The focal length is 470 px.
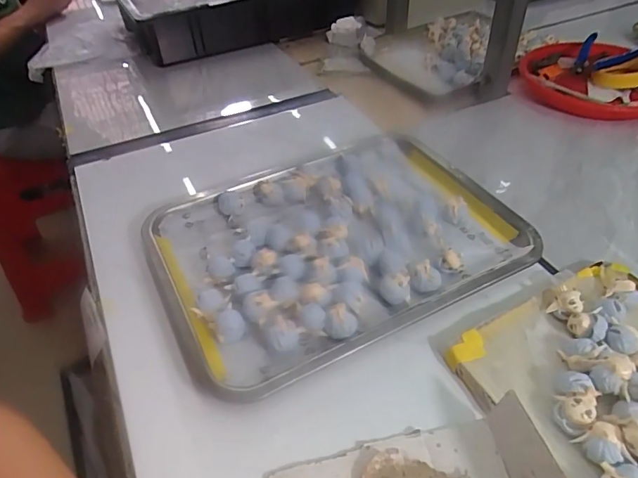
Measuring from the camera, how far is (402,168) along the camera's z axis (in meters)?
0.587

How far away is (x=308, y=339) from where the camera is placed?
15.82 inches

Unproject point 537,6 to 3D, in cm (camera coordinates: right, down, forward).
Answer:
(46.7, -49.6, 99.5)

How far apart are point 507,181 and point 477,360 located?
0.853 ft

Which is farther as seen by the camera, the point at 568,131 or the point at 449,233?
the point at 568,131

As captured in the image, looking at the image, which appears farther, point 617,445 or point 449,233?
point 449,233

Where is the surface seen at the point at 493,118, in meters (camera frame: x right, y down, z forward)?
(0.249, -0.172, 0.666)

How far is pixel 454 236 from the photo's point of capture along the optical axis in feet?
1.660

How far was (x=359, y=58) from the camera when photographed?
0.909 m

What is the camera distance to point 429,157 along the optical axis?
57.2 cm

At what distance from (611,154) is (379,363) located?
44.3 centimetres

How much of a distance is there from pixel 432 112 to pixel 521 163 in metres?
0.167

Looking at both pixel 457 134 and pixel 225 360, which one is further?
pixel 457 134

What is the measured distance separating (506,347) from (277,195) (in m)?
0.292

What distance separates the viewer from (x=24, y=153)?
119.7cm

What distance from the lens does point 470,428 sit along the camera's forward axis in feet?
1.139

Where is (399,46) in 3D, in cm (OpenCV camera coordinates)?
(15.9, -38.2, 92.3)

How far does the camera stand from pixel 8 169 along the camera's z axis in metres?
1.220

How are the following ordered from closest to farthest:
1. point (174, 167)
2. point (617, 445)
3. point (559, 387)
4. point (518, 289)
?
point (617, 445)
point (559, 387)
point (518, 289)
point (174, 167)

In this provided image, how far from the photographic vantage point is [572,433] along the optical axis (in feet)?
1.091

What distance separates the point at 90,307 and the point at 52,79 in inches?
25.65

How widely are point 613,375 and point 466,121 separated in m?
0.417

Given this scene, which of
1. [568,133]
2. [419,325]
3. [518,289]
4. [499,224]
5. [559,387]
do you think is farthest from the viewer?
[568,133]
